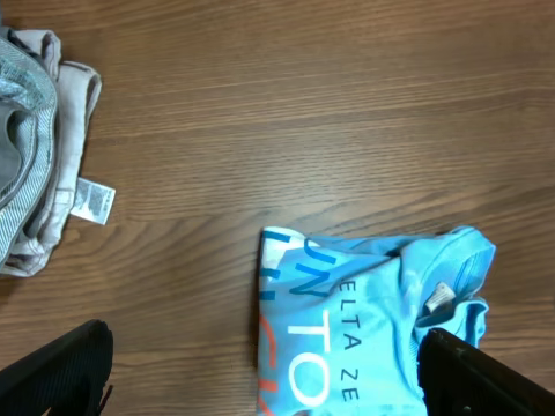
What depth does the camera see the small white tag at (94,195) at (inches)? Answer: approximately 14.4 inches
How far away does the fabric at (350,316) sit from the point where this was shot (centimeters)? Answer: approximately 30.0 centimeters
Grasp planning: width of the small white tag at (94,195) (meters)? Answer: approximately 0.036 meters
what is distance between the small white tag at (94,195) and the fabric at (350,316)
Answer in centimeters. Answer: approximately 26.4 centimeters
